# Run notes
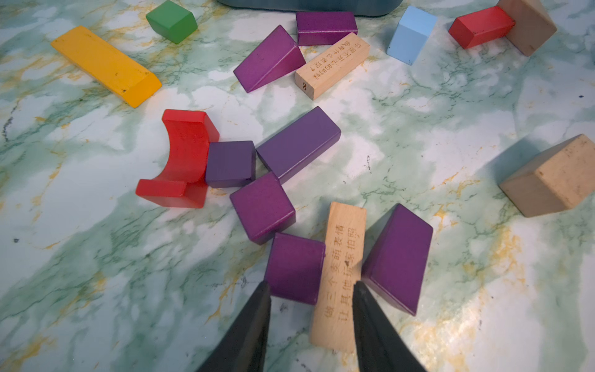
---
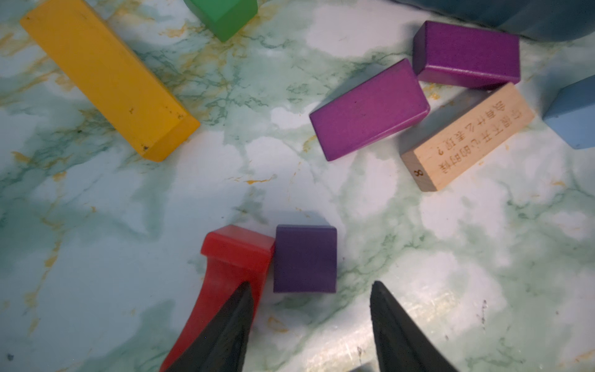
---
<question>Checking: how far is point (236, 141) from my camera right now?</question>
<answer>0.120 meters</answer>
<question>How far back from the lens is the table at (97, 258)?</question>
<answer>0.107 meters</answer>
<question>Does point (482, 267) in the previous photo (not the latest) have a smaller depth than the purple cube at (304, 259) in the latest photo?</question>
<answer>No</answer>
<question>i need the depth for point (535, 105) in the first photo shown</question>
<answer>0.202 meters</answer>
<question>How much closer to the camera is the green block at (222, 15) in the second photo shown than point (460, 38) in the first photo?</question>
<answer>0.113 meters</answer>
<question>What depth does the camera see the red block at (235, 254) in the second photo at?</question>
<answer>0.084 meters</answer>
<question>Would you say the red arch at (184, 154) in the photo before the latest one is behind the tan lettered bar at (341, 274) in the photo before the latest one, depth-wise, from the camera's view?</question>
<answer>Yes</answer>
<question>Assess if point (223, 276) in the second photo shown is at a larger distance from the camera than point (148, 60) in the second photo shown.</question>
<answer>No</answer>
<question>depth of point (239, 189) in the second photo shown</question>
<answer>0.117 meters</answer>
